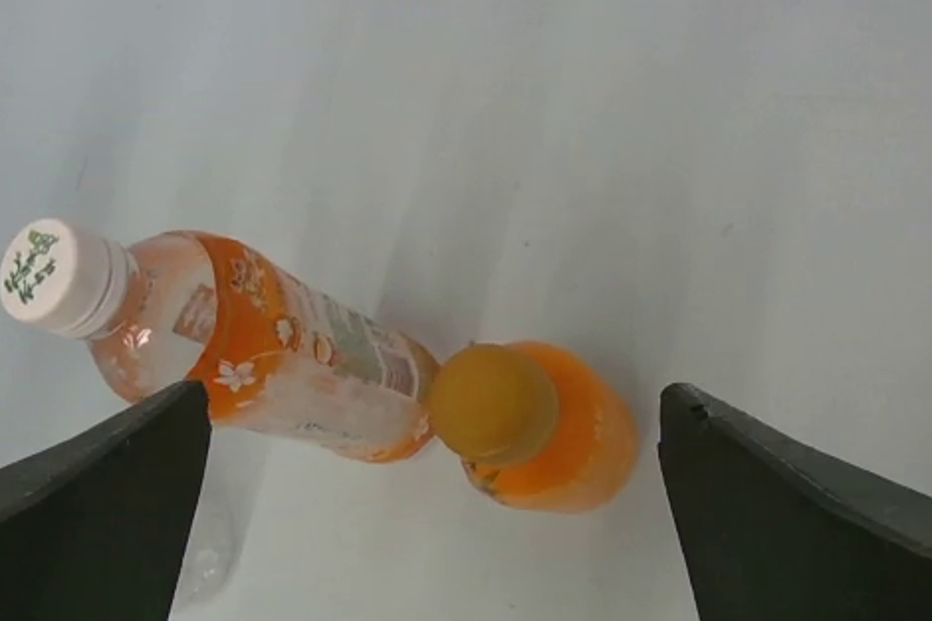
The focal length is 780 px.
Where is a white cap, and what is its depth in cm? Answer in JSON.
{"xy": [64, 274], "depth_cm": 20.1}
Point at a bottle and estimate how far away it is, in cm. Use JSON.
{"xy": [544, 437], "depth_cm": 25.9}
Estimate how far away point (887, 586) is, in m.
0.073
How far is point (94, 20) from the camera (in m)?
0.600
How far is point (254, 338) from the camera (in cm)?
25.2
